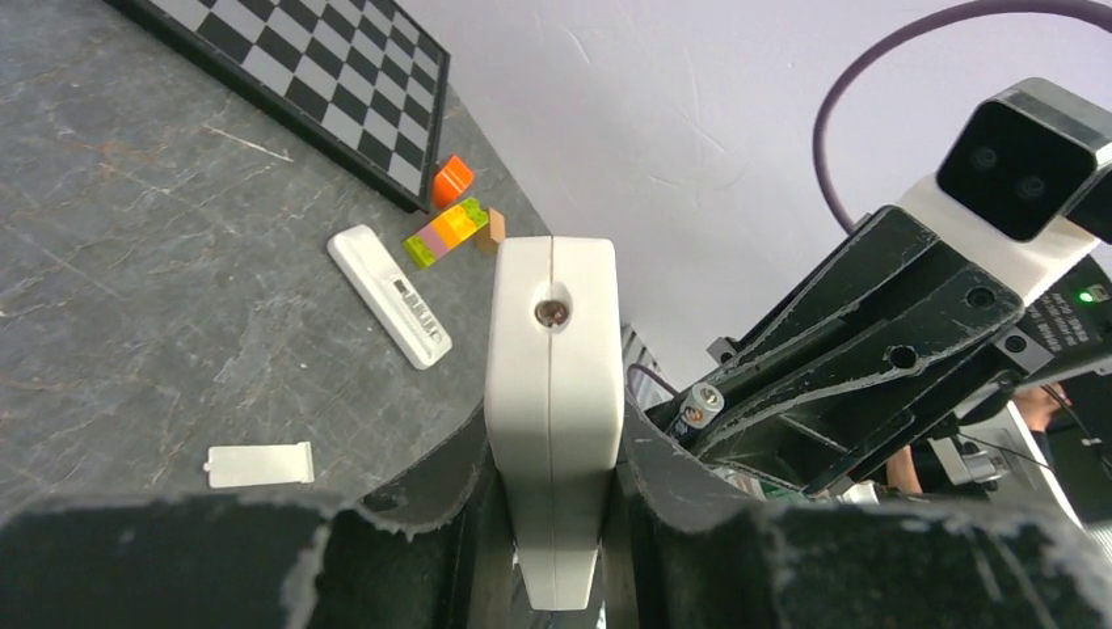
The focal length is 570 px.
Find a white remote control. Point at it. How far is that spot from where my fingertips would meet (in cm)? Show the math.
Where the fingertips would meet: pixel (557, 387), depth ≈ 14.9 cm
White remote control: pixel (361, 256), depth ≈ 46.3 cm
Forward = object depth - fingertip depth = 46.3 - 14.9 = 31.4 cm
Right of the fingertips ≈ -16.5 cm
Down from the fingertips ≈ -6.8 cm
Straight-line distance = √(forward² + right² + down²) = √(31.4² + (-16.5)² + (-6.8)²) = 36.1 cm
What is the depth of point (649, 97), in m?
0.728
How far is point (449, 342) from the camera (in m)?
0.499
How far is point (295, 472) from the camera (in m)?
0.359
